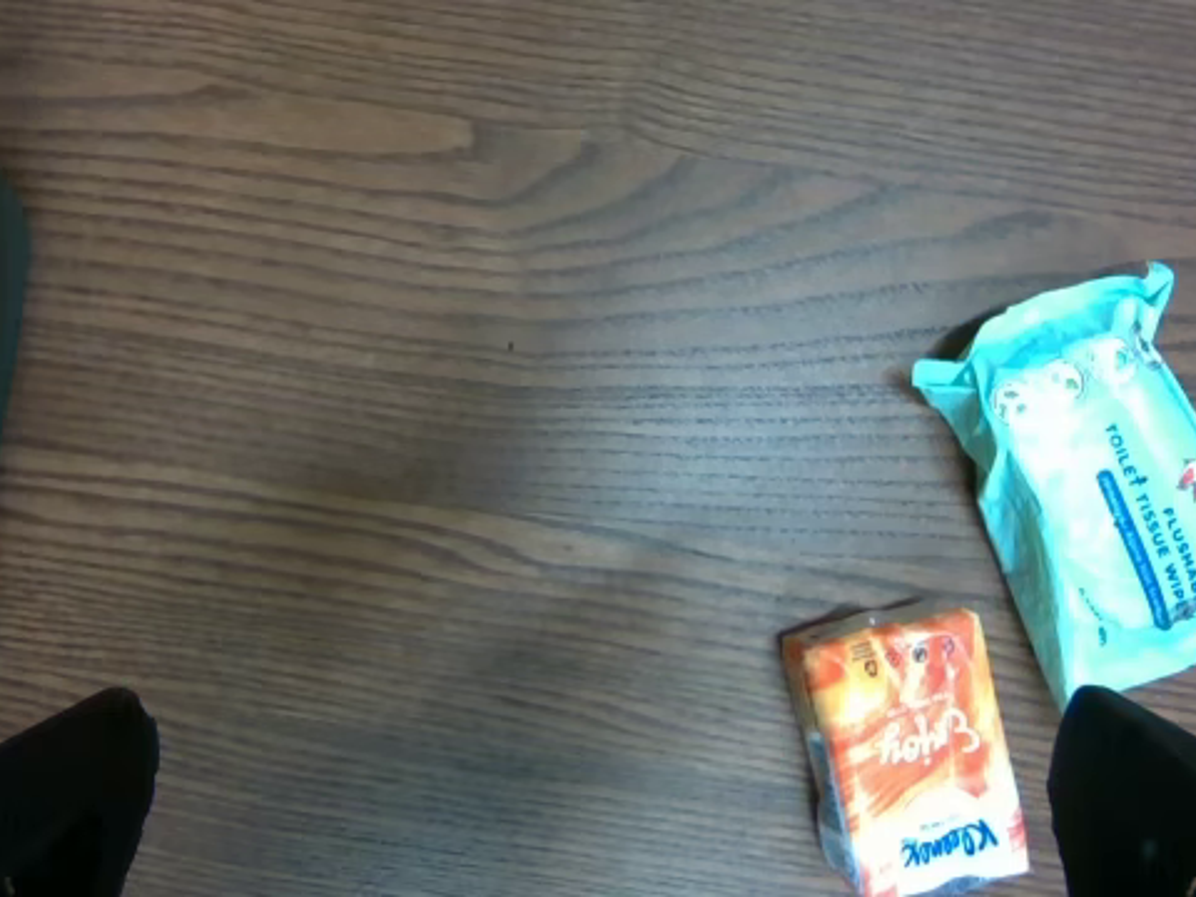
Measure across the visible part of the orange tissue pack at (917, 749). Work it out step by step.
Physical size ~ 5.3 cm
Endpoints: (811, 771), (1001, 733)
Size in the image = sqrt((1001 - 811)**2 + (771 - 733)**2) = 194 px
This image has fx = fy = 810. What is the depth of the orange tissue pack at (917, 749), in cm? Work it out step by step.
Depth = focal length * physical size / size in the image = 810 * 5.3 / 194 = 22.1 cm
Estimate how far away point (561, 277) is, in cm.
25.4
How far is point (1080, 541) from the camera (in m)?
0.226
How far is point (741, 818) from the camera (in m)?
0.251
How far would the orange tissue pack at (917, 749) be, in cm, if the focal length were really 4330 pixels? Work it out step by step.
Depth = focal length * physical size / size in the image = 4330 * 5.3 / 194 = 118.3 cm
